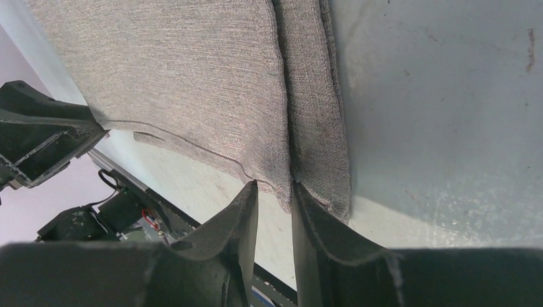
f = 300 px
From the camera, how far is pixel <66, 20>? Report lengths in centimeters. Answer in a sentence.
Pixel <66, 20> sits 21.9 centimeters from the camera.
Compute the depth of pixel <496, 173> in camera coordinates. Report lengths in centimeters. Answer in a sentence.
In this image, the depth of pixel <496, 173> is roughly 8.7 centimeters.
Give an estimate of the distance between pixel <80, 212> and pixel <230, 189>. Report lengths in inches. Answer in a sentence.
The 3D distance between pixel <80, 212> and pixel <230, 189> comes to 15.3 inches.
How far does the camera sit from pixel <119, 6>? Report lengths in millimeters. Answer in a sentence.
Seen from the camera, pixel <119, 6> lies at a depth of 170 millimeters.
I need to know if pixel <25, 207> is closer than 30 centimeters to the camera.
No
